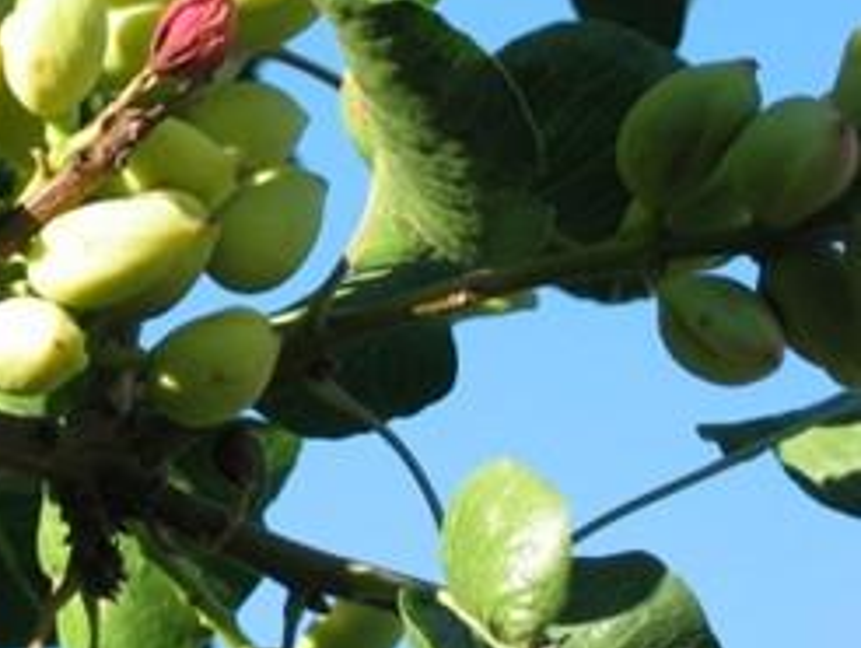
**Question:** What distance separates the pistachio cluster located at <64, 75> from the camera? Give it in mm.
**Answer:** 528 mm.

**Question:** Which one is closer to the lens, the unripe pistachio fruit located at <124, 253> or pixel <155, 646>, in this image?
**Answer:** The unripe pistachio fruit located at <124, 253>.

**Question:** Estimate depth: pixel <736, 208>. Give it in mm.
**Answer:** 542 mm.

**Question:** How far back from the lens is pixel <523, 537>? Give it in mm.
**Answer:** 542 mm.

